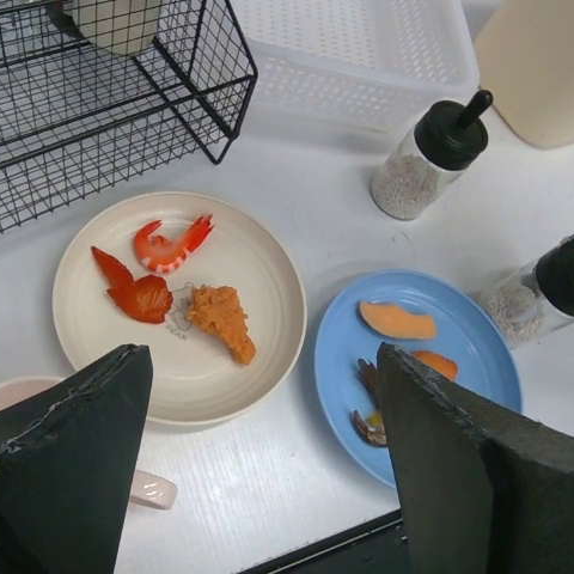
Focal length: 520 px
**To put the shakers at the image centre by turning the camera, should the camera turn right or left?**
right

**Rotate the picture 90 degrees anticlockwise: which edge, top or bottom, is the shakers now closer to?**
top

